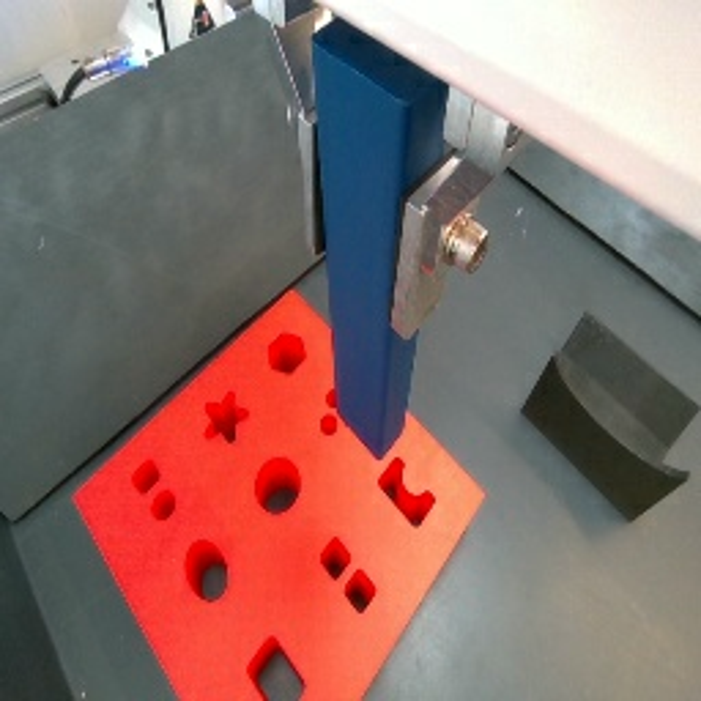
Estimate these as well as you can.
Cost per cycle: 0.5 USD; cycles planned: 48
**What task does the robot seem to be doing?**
Inserting a block into a matching hole

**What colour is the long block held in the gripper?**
The held block is blue.

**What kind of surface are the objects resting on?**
They are resting on a flat, dark grey surface.

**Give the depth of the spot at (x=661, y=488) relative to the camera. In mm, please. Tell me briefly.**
Roughly 343 millimetres from the viewpoint.

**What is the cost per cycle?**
0.5 USD

